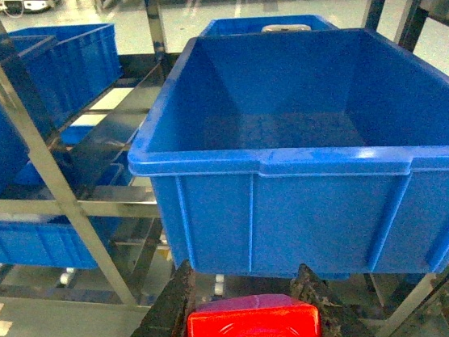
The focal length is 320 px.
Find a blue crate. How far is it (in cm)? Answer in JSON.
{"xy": [232, 26], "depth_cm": 100.2}
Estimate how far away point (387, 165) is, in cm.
25.7
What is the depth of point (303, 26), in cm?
86.1
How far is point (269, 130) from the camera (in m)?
0.675
